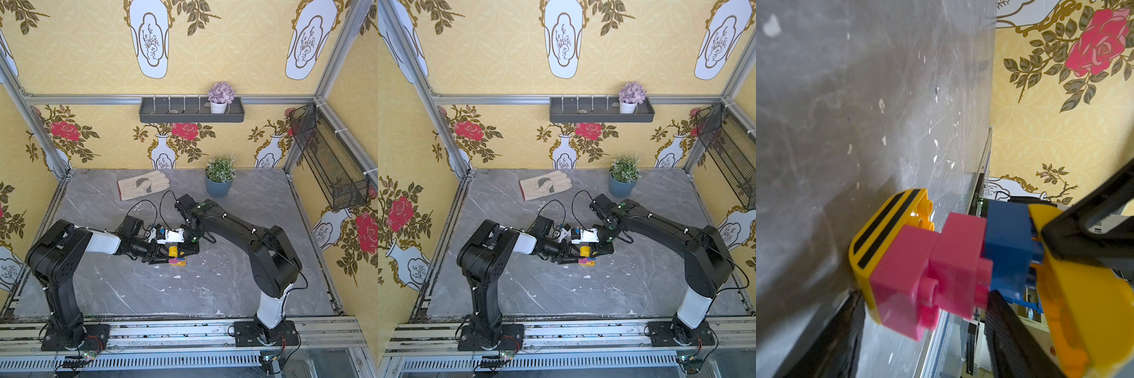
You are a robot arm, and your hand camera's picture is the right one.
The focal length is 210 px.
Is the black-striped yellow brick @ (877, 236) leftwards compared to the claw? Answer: Yes.
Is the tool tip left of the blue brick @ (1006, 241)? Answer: Yes.
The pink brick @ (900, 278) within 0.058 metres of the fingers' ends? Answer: Yes.
